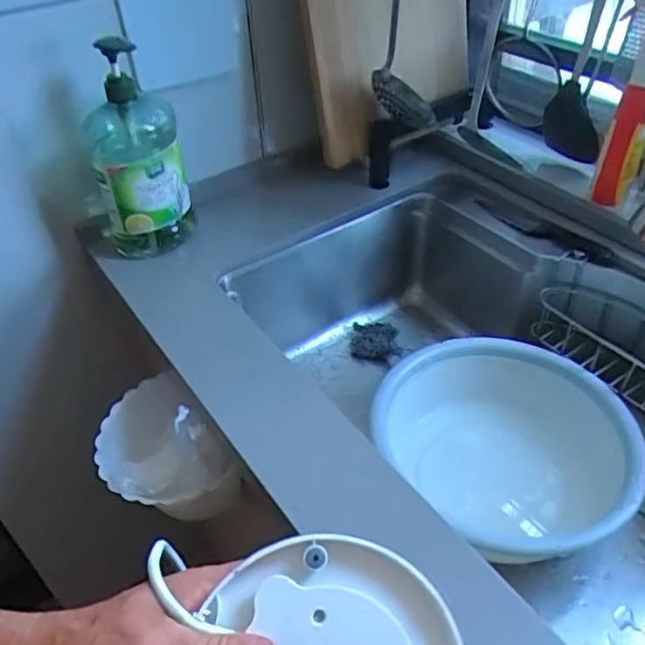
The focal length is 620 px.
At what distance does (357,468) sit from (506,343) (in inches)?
13.74

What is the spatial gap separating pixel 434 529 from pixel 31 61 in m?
0.722

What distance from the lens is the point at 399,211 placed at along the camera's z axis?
39.44 inches

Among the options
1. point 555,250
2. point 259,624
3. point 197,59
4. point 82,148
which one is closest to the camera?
point 259,624

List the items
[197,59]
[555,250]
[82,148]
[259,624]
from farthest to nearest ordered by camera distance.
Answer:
[197,59] → [555,250] → [82,148] → [259,624]

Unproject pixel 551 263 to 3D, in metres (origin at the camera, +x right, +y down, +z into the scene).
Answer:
(0.325, -0.083, 0.873)

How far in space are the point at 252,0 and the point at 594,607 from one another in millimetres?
932

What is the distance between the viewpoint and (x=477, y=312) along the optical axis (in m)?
1.035

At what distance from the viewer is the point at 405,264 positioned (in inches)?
42.15

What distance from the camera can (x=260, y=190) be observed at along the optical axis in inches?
41.26

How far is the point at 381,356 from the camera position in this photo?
3.246 ft

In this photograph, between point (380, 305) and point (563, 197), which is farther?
point (380, 305)

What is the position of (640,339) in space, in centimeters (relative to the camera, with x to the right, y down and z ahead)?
(43.7, 2.3, 84.8)

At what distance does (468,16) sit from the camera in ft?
3.431

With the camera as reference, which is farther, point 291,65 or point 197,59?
point 197,59

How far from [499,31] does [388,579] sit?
0.947 m

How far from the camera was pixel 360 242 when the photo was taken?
1.077 metres

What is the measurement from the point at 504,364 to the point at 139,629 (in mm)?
680

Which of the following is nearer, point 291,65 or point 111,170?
point 111,170

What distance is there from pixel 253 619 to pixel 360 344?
2.340 feet

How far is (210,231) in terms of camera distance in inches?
37.17

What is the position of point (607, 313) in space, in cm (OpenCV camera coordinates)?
(40.3, -1.3, 87.1)

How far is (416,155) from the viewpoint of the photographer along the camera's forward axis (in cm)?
112.1
